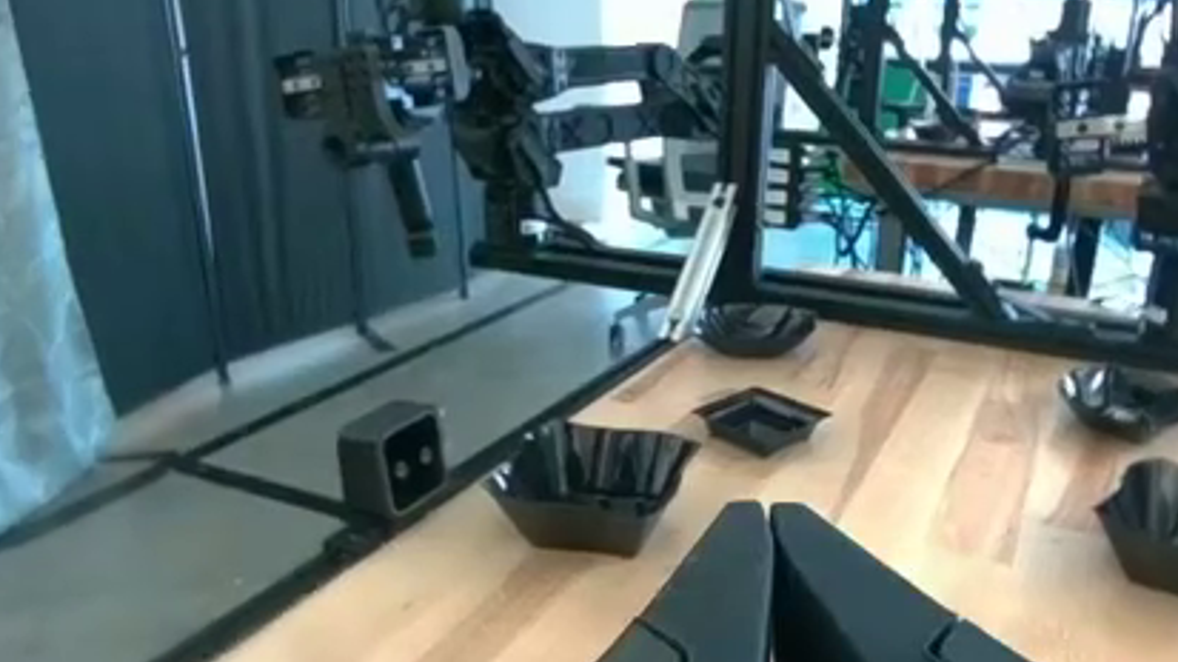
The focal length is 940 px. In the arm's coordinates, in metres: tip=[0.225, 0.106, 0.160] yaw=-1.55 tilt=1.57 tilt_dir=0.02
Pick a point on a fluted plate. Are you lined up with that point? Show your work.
Fluted plate: pixel (591, 483)
Spot straight below the gripper: below the picture
Error right in the picture ≈ -0.066 m
Error up in the picture ≈ 0.332 m
Picture right, in the arm's axes = (cos(yaw), sin(yaw)) = (cos(-1.55), sin(-1.55)) = (0.021, -1.000)
Picture up, in the arm's axes = (-sin(yaw), cos(yaw)) = (1.000, 0.021)
Move = error right · picture right + error up · picture up = -0.066 · (0.021, -1.000) + 0.332 · (1.000, 0.021) = (0.331, 0.073) m
Goal = tip + move = (0.225, 0.106) + (0.331, 0.073) = (0.556, 0.179) m
Distance to move = √(0.331² + 0.073²) = 0.339 m
Lined up (within 0.02 m)? 0.339 ≥ 0.02, so no
